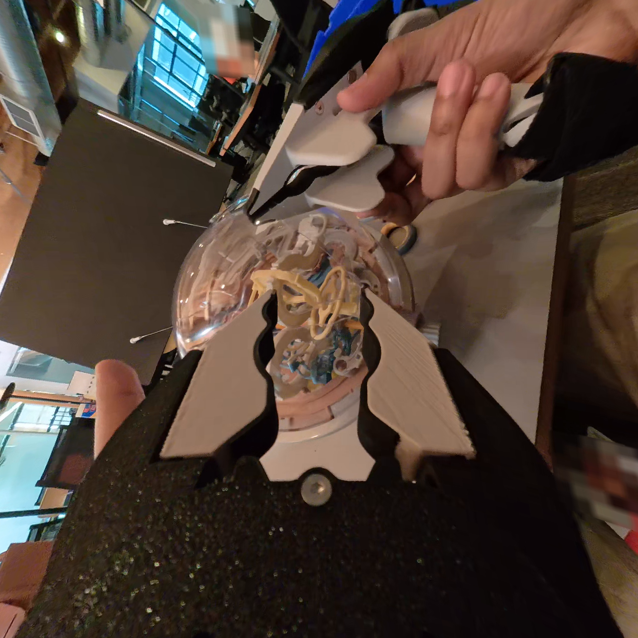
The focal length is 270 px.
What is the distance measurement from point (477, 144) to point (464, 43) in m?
0.05

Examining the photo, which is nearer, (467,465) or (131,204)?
(467,465)

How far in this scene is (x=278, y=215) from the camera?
0.17 metres

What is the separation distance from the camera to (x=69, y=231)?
0.49 meters

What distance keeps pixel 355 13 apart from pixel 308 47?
178.3 centimetres

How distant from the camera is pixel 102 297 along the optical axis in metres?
0.50

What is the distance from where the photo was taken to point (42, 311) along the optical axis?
48.8 centimetres

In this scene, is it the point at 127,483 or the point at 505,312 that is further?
the point at 505,312

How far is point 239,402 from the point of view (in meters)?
0.07

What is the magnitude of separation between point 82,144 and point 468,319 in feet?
2.26

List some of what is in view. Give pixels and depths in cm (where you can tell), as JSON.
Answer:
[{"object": "grey table", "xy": [483, 293], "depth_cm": 22.2}, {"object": "clear plastic ball", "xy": [221, 276]}, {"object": "black panel", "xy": [103, 224], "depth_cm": 49.8}, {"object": "thin white-tipped rod", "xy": [169, 222], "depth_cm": 51.3}, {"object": "blue bin", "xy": [322, 38]}]

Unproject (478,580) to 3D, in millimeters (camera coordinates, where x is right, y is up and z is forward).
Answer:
(25, -40, 41)

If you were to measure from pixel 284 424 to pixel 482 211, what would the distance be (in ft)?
0.82

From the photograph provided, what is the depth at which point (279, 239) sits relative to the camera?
7.00 inches

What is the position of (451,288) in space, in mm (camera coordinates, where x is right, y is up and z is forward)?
(122, 28, 246)

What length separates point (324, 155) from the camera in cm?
14.0

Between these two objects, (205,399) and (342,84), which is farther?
(342,84)

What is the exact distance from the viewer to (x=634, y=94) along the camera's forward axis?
0.11 m
